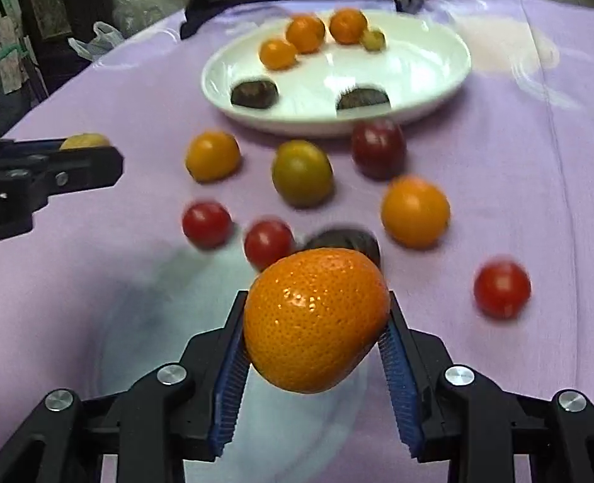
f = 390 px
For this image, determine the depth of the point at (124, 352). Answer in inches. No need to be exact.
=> It's roughly 8 in from the lens.
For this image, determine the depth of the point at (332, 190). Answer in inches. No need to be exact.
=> It's roughly 10 in from the lens.
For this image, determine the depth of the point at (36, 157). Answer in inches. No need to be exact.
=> It's roughly 5 in from the lens.
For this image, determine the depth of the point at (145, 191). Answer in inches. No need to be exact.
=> It's roughly 12 in from the lens.
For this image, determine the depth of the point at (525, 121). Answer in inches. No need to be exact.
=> It's roughly 11 in from the lens.
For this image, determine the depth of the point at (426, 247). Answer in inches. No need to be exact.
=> It's roughly 8 in from the lens.
